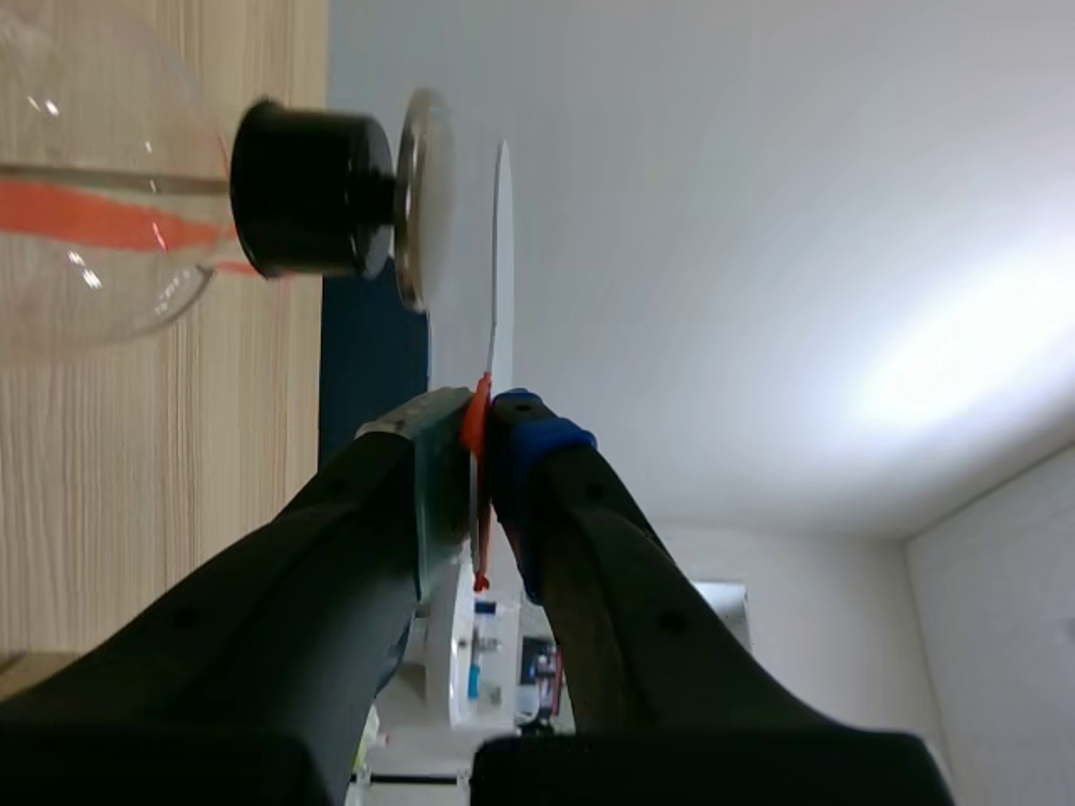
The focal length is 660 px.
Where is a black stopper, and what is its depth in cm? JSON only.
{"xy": [311, 172], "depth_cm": 13.2}
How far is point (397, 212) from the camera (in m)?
0.129
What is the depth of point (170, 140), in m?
0.130
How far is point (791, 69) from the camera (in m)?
1.016
